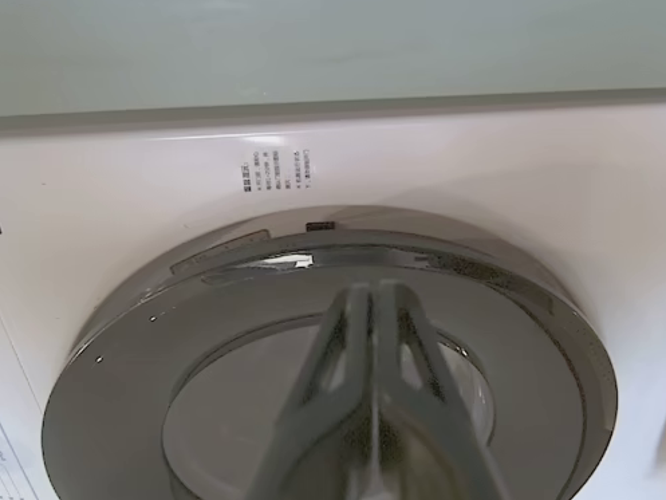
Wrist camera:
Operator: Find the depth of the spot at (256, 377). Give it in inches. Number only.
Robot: 21.6
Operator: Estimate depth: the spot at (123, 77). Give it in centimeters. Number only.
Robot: 39.2
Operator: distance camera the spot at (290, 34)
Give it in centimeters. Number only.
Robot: 38.3
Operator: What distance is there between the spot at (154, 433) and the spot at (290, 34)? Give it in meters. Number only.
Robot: 0.355
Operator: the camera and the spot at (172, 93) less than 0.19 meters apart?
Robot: nope
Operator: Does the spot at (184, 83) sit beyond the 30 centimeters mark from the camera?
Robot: yep
